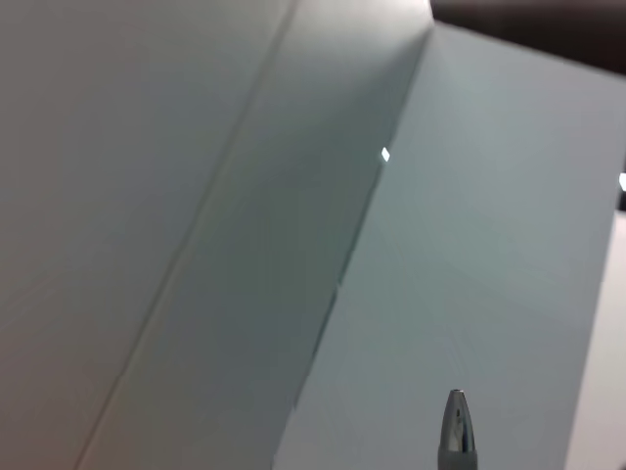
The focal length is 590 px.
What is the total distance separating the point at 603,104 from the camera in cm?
107.3

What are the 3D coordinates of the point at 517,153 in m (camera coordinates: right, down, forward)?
(0.371, -0.148, 1.051)

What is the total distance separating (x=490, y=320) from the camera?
938 millimetres

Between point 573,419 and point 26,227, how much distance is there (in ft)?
2.54

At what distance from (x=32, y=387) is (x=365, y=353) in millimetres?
560

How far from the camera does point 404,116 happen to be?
1.11 meters

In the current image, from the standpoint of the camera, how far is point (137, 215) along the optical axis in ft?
1.79

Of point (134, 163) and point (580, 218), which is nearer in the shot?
point (134, 163)

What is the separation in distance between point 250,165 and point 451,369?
1.514ft

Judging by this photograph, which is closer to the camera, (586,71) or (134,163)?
(134,163)

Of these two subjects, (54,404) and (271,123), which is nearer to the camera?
(54,404)

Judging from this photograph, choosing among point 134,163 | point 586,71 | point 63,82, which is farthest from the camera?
point 586,71

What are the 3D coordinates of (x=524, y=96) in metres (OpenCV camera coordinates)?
(0.399, -0.258, 1.097)

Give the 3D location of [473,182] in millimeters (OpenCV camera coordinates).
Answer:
(290, -95, 1035)

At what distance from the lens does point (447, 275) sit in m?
0.97

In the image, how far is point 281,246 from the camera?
791mm

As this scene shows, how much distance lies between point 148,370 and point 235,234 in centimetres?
18.2

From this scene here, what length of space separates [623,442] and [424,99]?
191.0 centimetres

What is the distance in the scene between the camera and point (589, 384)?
8.107ft

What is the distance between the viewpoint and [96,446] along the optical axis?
21.78 inches

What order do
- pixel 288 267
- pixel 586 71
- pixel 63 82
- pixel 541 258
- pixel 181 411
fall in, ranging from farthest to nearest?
pixel 586 71
pixel 541 258
pixel 288 267
pixel 181 411
pixel 63 82

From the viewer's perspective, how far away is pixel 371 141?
1005 mm

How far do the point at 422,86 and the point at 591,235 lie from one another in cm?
40.4
